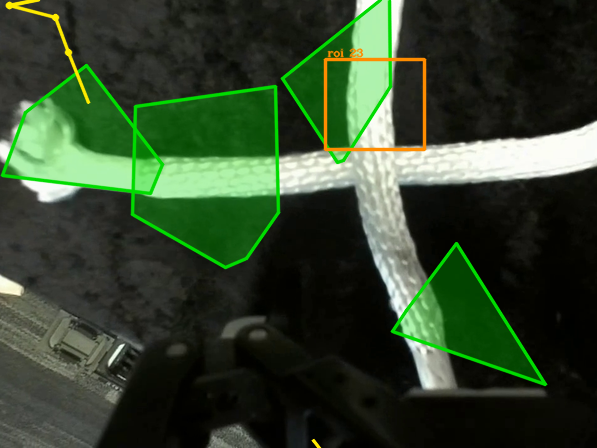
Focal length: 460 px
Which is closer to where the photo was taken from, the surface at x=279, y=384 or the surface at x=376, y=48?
the surface at x=279, y=384
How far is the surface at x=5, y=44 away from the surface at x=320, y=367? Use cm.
15.0 centimetres
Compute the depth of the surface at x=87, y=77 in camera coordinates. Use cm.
16.1 centimetres
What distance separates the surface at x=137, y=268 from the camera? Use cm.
17.9 centimetres
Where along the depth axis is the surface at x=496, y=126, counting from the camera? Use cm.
15.3 centimetres
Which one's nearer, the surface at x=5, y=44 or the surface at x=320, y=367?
the surface at x=320, y=367
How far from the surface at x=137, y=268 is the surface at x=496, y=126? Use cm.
14.1 centimetres
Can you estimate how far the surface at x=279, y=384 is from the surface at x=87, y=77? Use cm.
12.5 centimetres
